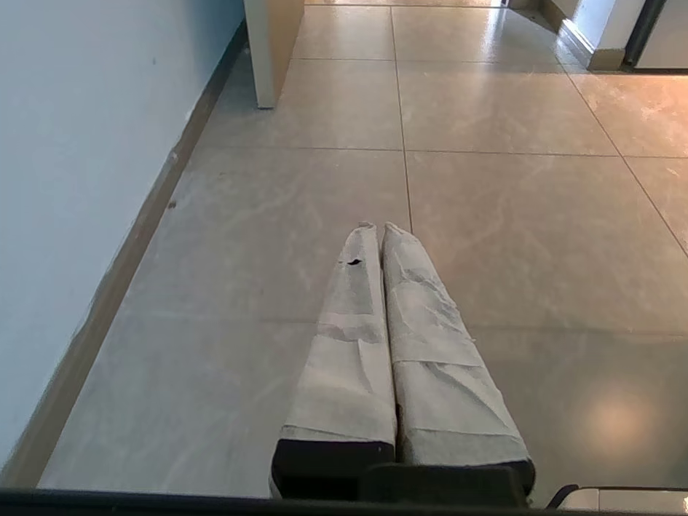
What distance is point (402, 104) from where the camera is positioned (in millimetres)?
1582

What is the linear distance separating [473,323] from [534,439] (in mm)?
246

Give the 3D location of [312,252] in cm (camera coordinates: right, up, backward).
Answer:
(-7.4, 1.1, -108.3)

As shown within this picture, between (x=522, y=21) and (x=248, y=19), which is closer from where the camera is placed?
(x=248, y=19)

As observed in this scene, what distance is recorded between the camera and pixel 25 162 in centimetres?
68.6

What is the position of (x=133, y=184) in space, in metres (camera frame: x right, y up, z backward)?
(-0.469, 0.163, -1.037)

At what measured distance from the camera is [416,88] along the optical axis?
1.669 metres

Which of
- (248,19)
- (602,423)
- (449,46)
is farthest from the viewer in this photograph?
(449,46)

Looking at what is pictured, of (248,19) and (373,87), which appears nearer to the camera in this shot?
(248,19)

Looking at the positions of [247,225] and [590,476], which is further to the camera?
[247,225]

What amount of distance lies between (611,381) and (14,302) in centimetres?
99.5

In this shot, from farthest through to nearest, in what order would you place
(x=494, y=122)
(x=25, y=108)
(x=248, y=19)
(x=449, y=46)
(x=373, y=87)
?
(x=449, y=46), (x=373, y=87), (x=494, y=122), (x=248, y=19), (x=25, y=108)

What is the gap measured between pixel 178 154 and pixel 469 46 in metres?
1.311

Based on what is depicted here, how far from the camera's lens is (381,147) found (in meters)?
1.400

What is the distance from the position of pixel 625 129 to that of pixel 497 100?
0.400 m

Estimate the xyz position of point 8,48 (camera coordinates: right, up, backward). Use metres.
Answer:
(-0.467, 0.292, -0.645)

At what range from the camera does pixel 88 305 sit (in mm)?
863

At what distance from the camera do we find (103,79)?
0.899m

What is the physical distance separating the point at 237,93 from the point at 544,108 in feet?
3.389

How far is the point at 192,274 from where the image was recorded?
1.027m

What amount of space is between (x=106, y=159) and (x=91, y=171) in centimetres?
6.3

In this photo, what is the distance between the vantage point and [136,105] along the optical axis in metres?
1.044

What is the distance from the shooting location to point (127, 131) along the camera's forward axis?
3.306 feet
